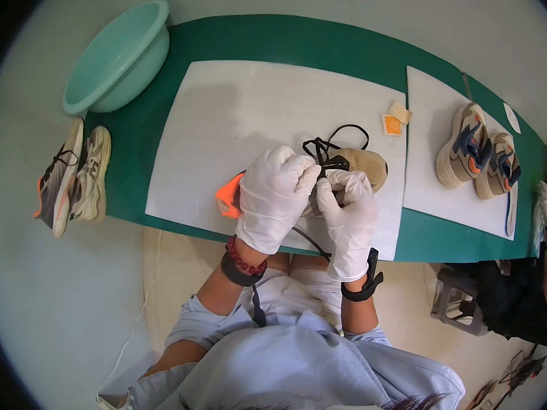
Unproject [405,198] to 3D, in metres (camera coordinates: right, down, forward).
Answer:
(0.259, -0.013, 0.355)

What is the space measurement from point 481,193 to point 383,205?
29.4 cm

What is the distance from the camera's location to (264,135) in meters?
0.38

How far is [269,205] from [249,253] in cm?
6.9

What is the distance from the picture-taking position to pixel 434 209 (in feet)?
1.14

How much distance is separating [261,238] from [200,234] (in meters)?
0.20

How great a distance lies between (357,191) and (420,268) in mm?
1153

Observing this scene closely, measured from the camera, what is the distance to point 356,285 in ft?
0.94

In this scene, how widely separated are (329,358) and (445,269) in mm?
1143

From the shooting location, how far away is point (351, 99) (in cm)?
37.1

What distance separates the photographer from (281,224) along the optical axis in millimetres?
244

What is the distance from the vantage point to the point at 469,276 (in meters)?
0.61

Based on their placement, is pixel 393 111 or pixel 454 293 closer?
pixel 393 111

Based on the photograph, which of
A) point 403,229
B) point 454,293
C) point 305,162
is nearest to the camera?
point 305,162

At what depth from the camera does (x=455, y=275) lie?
777mm

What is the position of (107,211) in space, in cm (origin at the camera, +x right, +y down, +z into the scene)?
(-41.9, 1.7, 40.8)

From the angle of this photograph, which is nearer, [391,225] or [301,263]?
[391,225]

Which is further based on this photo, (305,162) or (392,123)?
(392,123)

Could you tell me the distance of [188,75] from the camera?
1.299 feet

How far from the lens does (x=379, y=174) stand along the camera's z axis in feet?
0.97

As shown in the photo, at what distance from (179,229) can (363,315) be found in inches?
14.83

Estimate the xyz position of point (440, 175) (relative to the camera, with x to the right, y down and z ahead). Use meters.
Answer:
(0.343, -0.061, 0.330)

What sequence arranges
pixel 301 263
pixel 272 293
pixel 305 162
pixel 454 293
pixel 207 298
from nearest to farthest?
pixel 305 162, pixel 207 298, pixel 272 293, pixel 301 263, pixel 454 293
